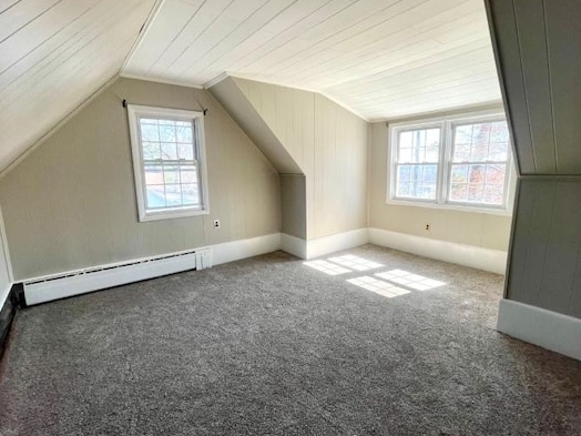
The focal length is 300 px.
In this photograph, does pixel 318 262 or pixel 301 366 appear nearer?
pixel 301 366

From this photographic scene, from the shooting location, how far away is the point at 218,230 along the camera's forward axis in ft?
13.7

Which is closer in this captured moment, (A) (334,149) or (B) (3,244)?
(B) (3,244)

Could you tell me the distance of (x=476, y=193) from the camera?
387cm

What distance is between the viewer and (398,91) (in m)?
3.55

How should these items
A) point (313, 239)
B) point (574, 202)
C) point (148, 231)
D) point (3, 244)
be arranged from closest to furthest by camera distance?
1. point (574, 202)
2. point (3, 244)
3. point (148, 231)
4. point (313, 239)

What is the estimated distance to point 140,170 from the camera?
348cm

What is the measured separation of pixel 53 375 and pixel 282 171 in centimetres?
336

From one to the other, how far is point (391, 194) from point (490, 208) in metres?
1.38

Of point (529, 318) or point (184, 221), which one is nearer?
point (529, 318)

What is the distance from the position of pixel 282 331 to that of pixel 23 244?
104 inches

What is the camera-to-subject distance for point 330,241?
4600mm

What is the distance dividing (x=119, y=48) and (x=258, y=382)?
2.54 metres

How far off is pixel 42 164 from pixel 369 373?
3.44m

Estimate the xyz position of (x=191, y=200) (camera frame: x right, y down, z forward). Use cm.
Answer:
(-129, -23, 396)

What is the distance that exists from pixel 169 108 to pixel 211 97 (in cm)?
56

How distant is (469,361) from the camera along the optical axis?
6.74 ft

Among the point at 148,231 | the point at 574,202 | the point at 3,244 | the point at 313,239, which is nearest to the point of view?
the point at 574,202

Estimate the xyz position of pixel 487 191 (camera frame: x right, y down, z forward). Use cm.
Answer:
(244, -33, 376)

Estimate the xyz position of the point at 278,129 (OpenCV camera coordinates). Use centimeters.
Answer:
(-15, -110, 376)

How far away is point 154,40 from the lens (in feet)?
7.75

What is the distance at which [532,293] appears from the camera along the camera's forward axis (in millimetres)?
2249

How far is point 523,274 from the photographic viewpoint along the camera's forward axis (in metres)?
2.28
